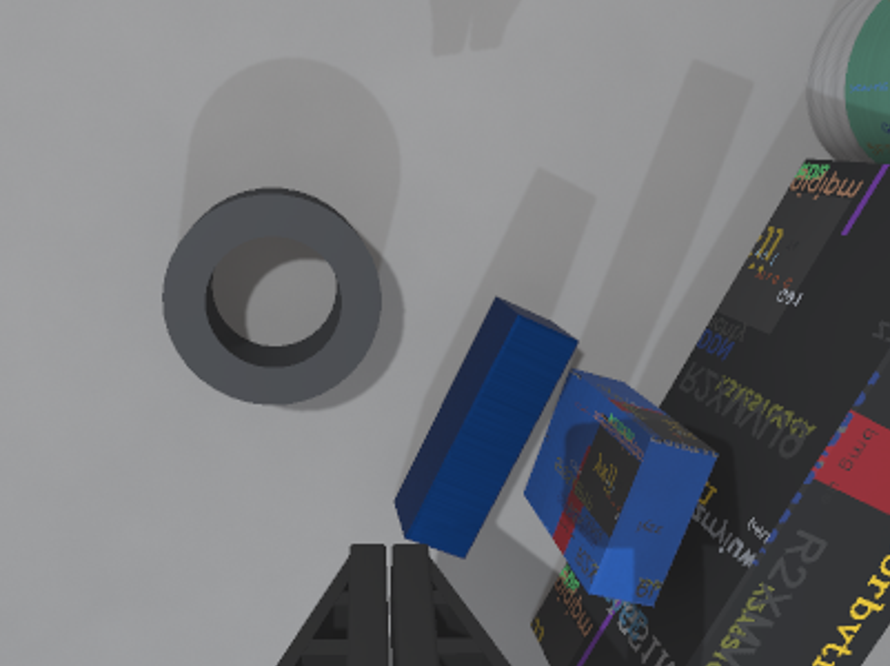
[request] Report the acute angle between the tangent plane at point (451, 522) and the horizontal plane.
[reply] 0 degrees
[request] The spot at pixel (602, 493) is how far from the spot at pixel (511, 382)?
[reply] 0.03 meters
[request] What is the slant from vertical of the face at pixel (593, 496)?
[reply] 0 degrees
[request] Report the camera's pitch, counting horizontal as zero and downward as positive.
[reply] 71 degrees
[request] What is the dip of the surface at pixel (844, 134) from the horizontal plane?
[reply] 89 degrees
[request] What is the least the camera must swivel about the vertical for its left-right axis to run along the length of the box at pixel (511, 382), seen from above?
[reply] 64 degrees
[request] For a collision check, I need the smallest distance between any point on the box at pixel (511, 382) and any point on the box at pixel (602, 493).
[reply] 0.01 meters
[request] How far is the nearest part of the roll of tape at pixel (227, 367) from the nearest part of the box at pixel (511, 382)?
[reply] 0.03 meters
